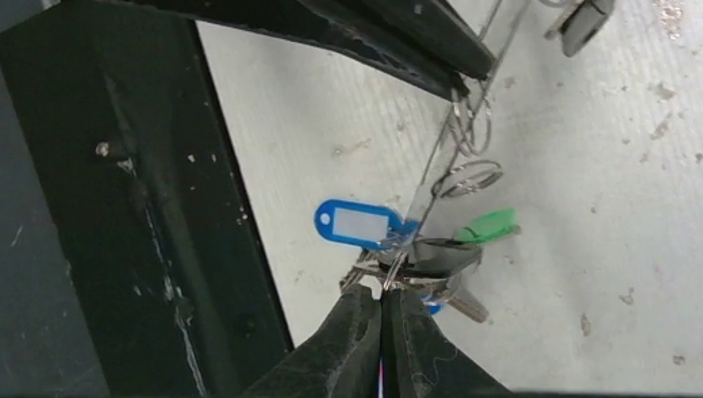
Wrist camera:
Depth order question: does pixel (x=546, y=291) come after pixel (x=39, y=145) going away from the camera?
(A) No (B) Yes
A
How far apart are pixel (x=546, y=291) and pixel (x=107, y=306) in real space, point to point?
(A) 57 cm (B) 26 cm (C) 12 cm (D) 6 cm
B
what is the distance from camera to pixel (x=107, y=306) minus the distance to pixel (x=306, y=213)
(A) 7 cm (B) 2 cm (C) 5 cm (D) 4 cm
C
how far apart pixel (x=39, y=145) and pixel (x=149, y=45)
(A) 45 cm (B) 10 cm (C) 21 cm
B
Compute the depth of pixel (x=149, y=45) in camera coordinates.
(A) 66 cm (B) 128 cm (C) 34 cm
C
